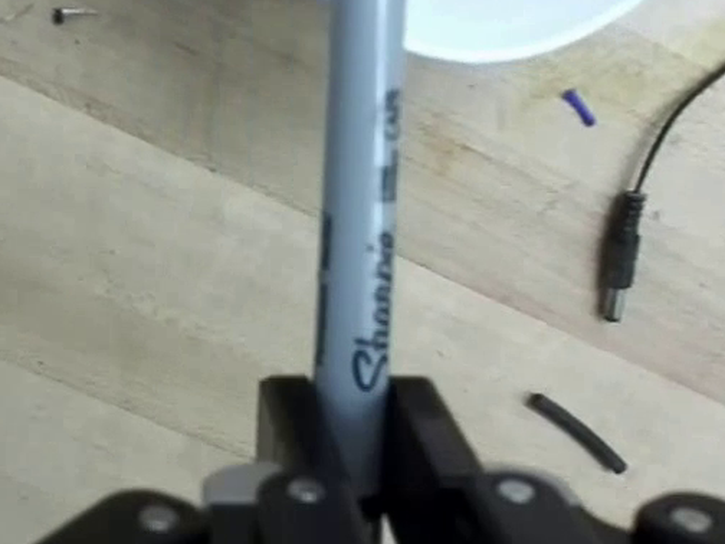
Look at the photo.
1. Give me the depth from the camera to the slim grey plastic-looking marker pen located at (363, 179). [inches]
Approx. 6.4 inches
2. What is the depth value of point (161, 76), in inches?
Approx. 13.1 inches
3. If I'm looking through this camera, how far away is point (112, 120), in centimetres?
Approx. 33.5 centimetres
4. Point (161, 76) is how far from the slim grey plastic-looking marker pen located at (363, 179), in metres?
Approx. 0.187 metres
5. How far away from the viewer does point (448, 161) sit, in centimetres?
Approx. 35.8 centimetres
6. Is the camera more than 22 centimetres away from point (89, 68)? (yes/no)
Yes
